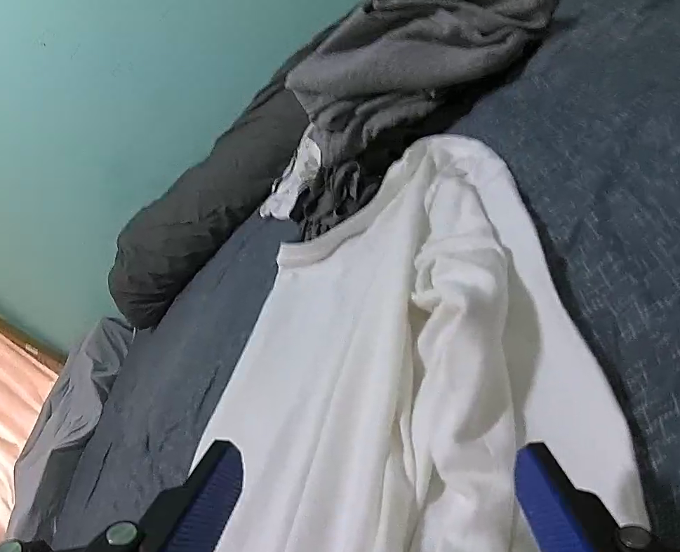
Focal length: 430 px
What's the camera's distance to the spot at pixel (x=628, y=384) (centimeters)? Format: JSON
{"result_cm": 13.3}
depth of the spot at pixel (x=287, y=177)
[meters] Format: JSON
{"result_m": 0.753}
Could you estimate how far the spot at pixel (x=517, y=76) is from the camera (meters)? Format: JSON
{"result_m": 0.386}
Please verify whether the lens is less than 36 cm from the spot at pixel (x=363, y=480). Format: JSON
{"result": true}
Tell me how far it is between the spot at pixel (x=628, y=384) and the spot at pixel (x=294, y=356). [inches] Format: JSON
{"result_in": 9.7}
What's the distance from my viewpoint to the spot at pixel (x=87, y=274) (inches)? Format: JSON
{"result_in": 53.1}
